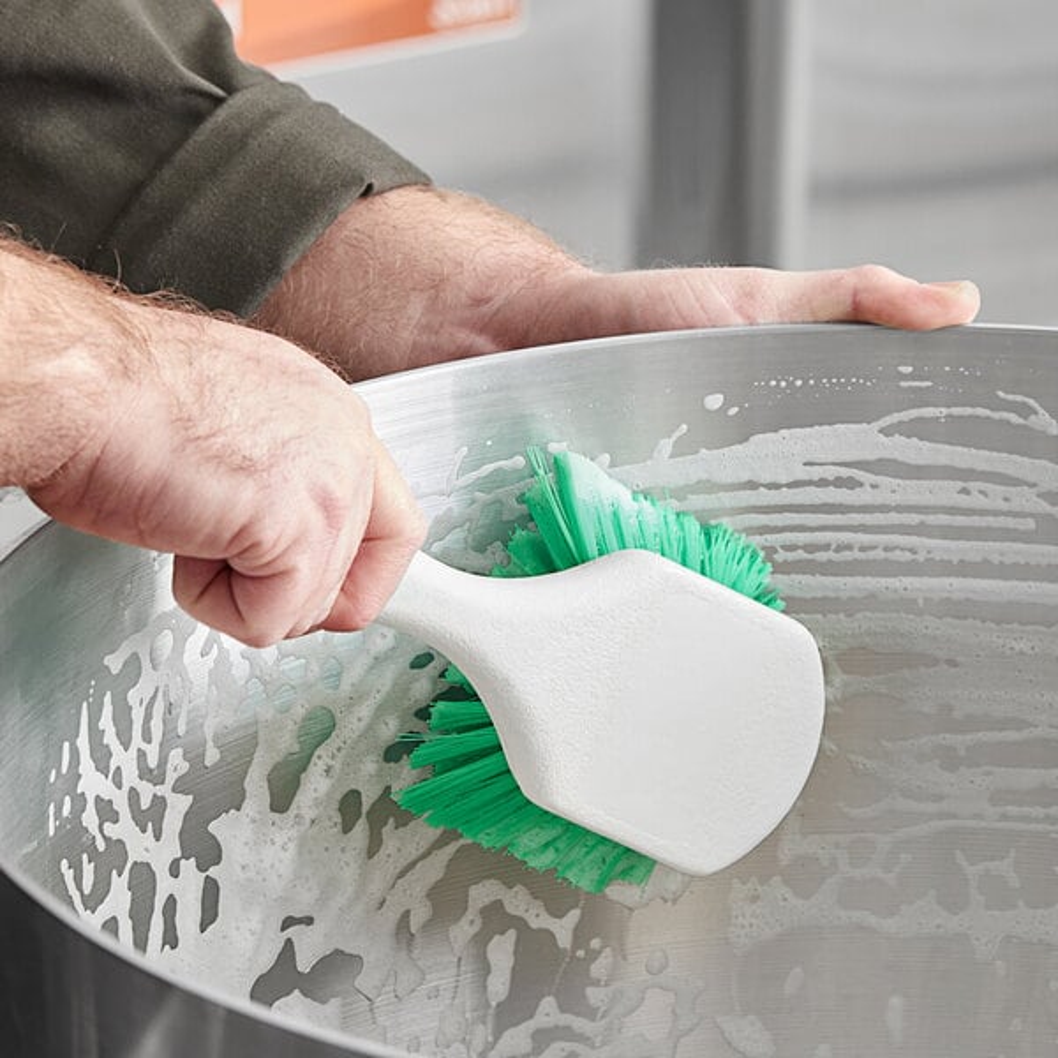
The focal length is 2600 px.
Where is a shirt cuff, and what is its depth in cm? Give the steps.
Pixel: (247, 198)
Opposite edges: (113, 275), (364, 131)
Span in the image = √((364 − 113)² + (275 − 131)²) = 289 px
Real span ≈ 9.0 cm
Distance = focal length × real span / span in the image = 2600 × 9.0 / 289 = 81.0 cm
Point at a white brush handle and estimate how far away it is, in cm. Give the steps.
Pixel: (439, 603)
Opposite edges: (387, 603), (494, 605)
Span in the image = √((494 − 387)² + (605 − 603)²) = 107 px
Real span ≈ 2.9 cm
Distance = focal length × real span / span in the image = 2600 × 2.9 / 107 = 70.5 cm
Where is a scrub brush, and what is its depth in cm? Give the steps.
Pixel: (468, 723)
Opposite edges: (489, 847), (644, 498)
Span in the image = √((644 − 489)² + (847 − 498)²) = 382 px
Real span ≈ 11.4 cm
Distance = focal length × real span / span in the image = 2600 × 11.4 / 382 = 77.6 cm
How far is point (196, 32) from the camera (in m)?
0.855
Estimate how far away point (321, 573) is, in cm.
63.8
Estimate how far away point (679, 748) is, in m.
0.775
